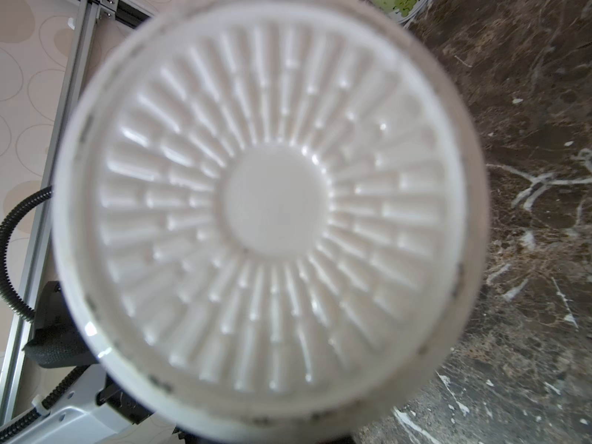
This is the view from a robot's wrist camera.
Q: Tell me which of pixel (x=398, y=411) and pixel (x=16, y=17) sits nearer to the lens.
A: Pixel (x=398, y=411).
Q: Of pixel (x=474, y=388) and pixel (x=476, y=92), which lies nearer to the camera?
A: Pixel (x=474, y=388).
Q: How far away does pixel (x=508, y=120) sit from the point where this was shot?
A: 24.8cm.
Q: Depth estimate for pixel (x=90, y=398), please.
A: 22.2cm.
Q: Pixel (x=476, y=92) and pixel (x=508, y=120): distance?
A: 4.7cm.
